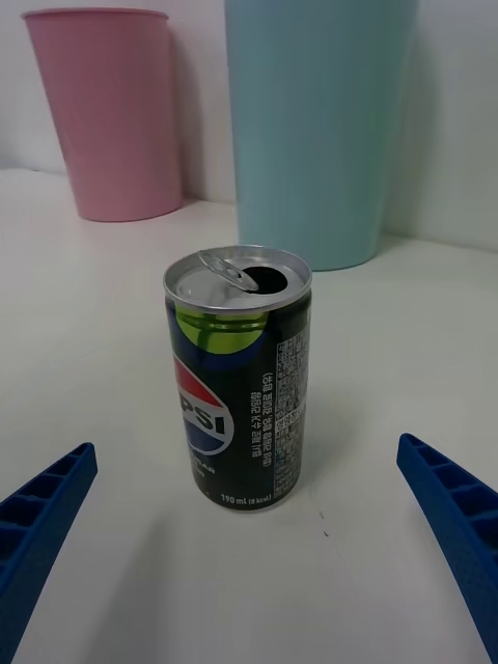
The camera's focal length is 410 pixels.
Edge to edge, the pink bin @ (109, 93) spans 147mm.
The light blue bin @ (315, 109) lies at roughly 314mm from the camera.
The image puts the pink bin @ (109, 93) at a depth of 459mm.
